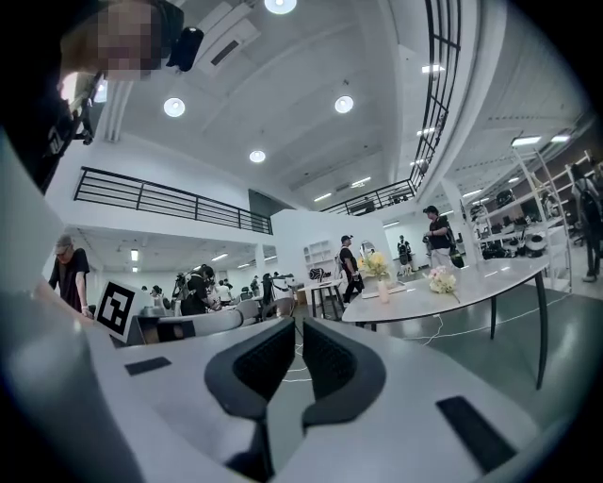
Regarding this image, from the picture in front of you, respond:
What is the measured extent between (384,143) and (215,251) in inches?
327.51

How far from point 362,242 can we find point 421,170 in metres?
3.346

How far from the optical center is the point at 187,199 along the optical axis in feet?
10.052

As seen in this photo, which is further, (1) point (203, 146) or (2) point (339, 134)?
(2) point (339, 134)

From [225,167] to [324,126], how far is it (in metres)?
3.857

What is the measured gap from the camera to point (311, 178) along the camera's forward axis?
7005 mm

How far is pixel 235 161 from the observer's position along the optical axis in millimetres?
4658

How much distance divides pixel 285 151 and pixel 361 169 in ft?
13.780

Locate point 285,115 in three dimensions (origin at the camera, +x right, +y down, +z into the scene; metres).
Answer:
(-0.541, -4.074, 3.622)

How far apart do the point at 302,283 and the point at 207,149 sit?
5466 mm

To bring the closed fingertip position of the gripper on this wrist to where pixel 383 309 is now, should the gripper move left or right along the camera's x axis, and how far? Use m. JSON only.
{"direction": "right", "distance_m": 0.405}

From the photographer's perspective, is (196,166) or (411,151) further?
(411,151)

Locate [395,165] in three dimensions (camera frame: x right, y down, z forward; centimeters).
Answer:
(456.9, -383.3, 575.7)

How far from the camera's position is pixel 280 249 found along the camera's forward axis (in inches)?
193.16

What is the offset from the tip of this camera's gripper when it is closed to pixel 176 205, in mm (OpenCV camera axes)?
(-3165, -1029, 2755)

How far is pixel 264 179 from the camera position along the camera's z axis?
5895 millimetres

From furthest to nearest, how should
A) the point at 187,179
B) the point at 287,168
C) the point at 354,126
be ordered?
the point at 287,168, the point at 354,126, the point at 187,179

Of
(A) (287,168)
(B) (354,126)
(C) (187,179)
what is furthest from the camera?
(A) (287,168)

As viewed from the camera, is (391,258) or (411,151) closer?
(391,258)

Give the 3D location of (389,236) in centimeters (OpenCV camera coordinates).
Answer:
(363.8, -30.8, 538.7)

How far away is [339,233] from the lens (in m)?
4.196

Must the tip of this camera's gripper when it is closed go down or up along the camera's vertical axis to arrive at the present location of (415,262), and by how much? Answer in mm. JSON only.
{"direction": "down", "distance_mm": 698}

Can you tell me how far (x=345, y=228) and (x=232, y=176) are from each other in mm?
4382

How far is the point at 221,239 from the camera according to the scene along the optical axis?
356.2 centimetres

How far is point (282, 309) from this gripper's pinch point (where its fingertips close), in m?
1.966

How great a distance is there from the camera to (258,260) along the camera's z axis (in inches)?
179.96

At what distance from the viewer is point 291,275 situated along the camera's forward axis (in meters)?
4.377
